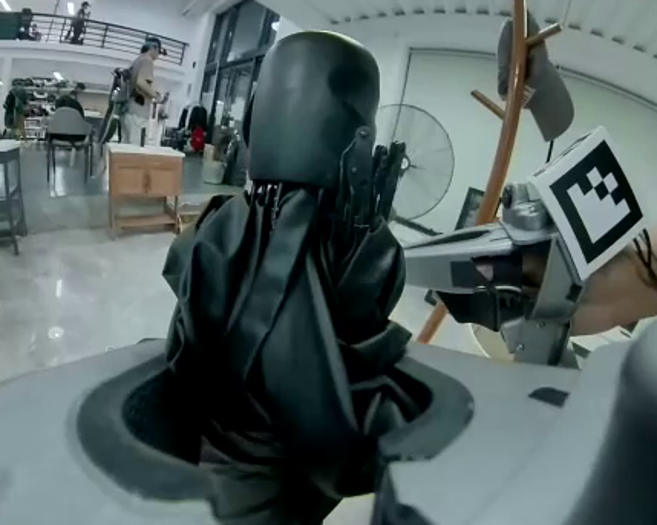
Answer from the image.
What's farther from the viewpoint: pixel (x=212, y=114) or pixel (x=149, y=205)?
pixel (x=212, y=114)
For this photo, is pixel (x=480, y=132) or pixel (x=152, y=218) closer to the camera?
pixel (x=152, y=218)
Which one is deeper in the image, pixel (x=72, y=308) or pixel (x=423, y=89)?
pixel (x=423, y=89)
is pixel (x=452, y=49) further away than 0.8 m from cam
yep
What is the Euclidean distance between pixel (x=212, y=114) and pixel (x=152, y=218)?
4.79 m
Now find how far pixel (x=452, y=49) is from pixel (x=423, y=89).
0.61 m
